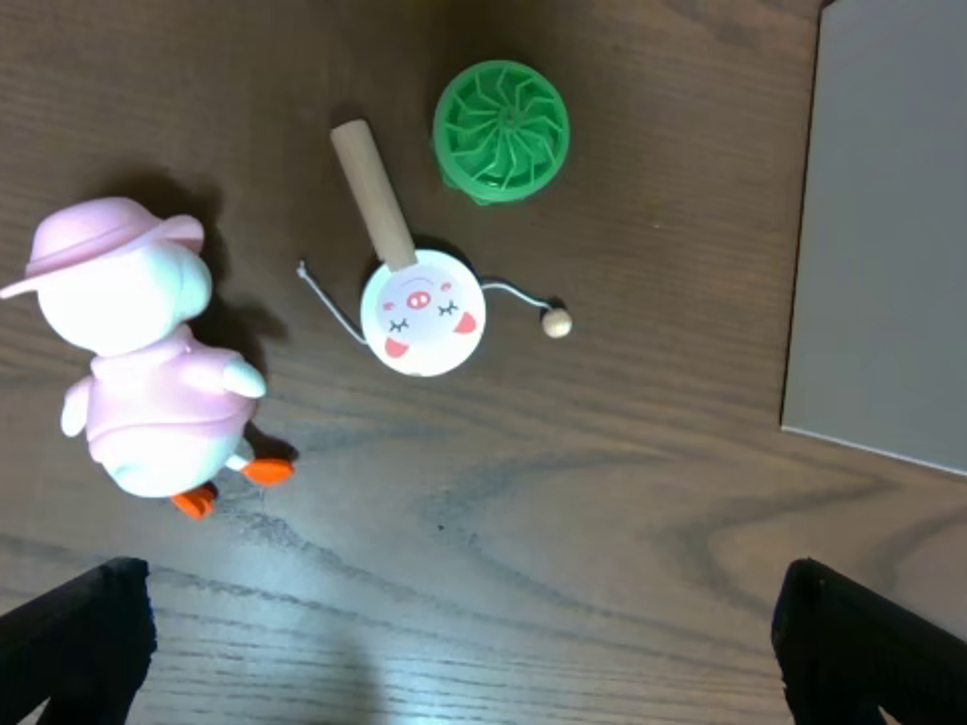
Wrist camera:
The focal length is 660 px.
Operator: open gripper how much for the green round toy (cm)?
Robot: 5.1 centimetres
